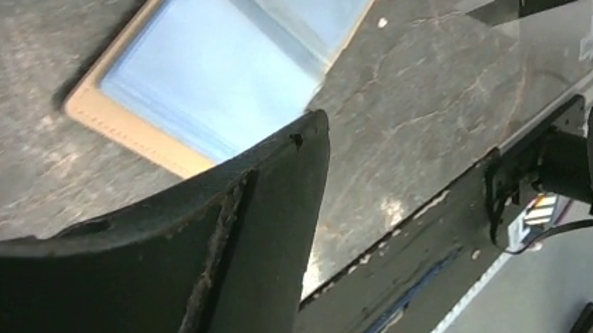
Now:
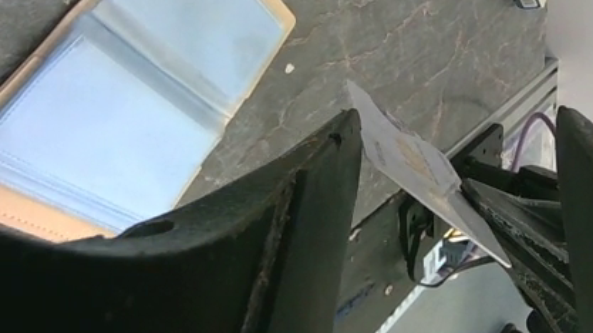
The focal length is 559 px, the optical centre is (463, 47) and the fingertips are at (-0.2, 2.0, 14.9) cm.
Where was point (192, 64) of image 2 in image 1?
[295, 10]
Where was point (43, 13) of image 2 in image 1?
out of view
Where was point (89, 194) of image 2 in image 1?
[209, 130]
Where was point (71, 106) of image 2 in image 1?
[190, 42]
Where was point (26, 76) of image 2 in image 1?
[151, 11]
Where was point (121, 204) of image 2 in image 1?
[236, 142]
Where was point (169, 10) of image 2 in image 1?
out of view
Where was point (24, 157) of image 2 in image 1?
[151, 87]
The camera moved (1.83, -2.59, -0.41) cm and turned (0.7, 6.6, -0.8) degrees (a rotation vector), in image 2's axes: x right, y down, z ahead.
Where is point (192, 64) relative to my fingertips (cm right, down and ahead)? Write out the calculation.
Same point in image 1: (295, 10)
Lens distortion: small
Without the rotation = (295, 10) rotated by (-0.7, -6.6, 0.8) degrees = (223, 13)
Parallax in y = 13 − 64 = -51 px
Pixels from centre = 13 − 47 = -34 px
Depth = (focal length × move down − pixels from centre × move ahead) ÷ parallax = (559 × (-2.59) − (-34) × (-0.41)) ÷ (-51) = (-1447.81 − 13.94) ÷ (-51) = -1461.75 ÷ (-51) = 28.7 cm
Right of the camera = (x − centre x) × depth ÷ focal length = (192 − 463) × 28.7 ÷ 559 = -13.9 cm
Down from the camera = (y − centre y) × depth ÷ focal length = (64 − 47) × 28.7 ÷ 559 = 0.9 cm
Offset = (right, down, depth) − fingertips = (-13.9, 0.9, 28.7) − (-0.2, 2.0, 14.9) = (-13.7, -1.1, 13.8) cm
Between the fingers? no
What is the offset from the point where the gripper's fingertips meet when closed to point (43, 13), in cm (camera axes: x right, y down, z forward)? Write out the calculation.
Same point in image 1: out of view, so can't triangulate
Depth by eye ≈ 22.5 cm
Right of the camera ≈ -17.2 cm
Down from the camera ≈ -1.4 cm
Offset = (right, down, depth) − fingertips = (-17.2, -1.4, 22.5) − (-0.2, 2.0, 14.9) = (-17.0, -3.4, 7.6) cm
Between the fingers? no
